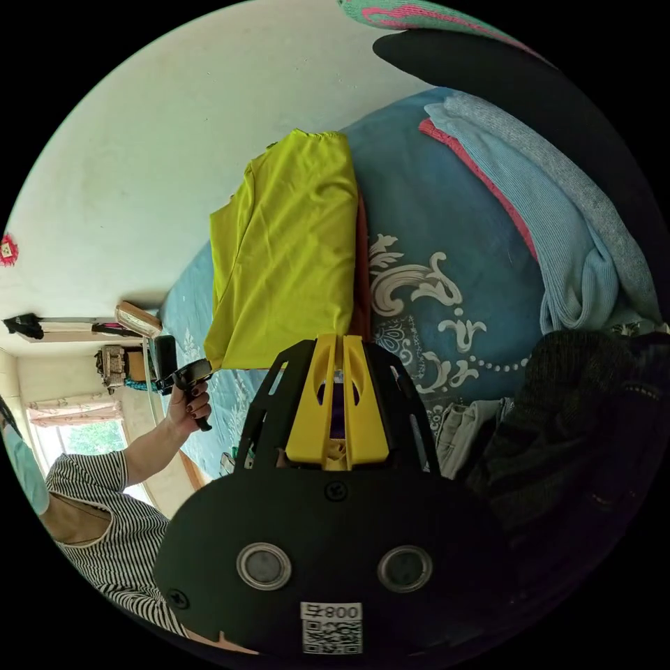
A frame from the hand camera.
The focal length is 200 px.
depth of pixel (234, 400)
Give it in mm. 527 mm.
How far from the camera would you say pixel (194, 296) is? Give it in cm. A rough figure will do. 66 cm.
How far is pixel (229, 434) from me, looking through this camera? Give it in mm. 552 mm.
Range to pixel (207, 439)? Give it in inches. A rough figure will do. 25 in.
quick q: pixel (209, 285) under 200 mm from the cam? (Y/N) N.
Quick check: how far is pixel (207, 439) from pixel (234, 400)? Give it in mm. 327 mm.
